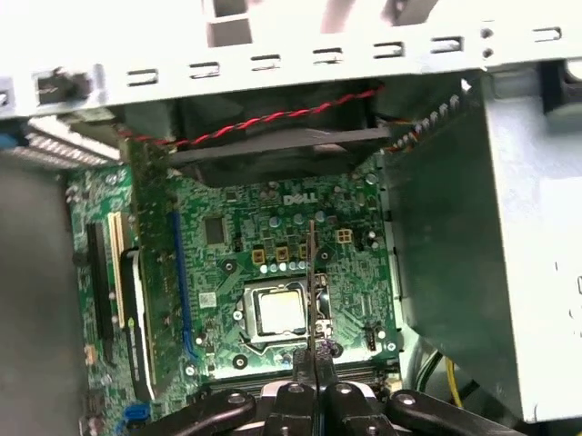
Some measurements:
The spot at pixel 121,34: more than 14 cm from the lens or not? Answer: Yes.
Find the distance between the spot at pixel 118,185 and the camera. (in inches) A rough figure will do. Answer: 11 in.
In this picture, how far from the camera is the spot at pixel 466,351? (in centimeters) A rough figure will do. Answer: 19 cm.
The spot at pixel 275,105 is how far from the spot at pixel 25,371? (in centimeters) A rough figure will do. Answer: 23 cm.
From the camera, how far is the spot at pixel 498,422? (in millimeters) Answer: 293 mm.
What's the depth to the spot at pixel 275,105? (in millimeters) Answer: 138 mm.
